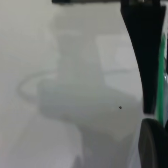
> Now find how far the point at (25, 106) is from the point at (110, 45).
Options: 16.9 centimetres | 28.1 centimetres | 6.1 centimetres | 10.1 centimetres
16.9 centimetres
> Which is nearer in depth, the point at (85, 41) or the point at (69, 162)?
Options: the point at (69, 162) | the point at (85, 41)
the point at (69, 162)
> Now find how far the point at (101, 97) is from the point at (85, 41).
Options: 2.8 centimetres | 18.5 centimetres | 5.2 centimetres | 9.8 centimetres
9.8 centimetres
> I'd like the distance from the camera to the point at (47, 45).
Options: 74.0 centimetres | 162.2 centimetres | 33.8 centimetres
33.8 centimetres
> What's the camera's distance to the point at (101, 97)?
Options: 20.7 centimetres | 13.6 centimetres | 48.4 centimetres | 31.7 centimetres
31.7 centimetres
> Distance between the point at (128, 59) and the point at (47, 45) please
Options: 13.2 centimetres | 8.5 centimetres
13.2 centimetres
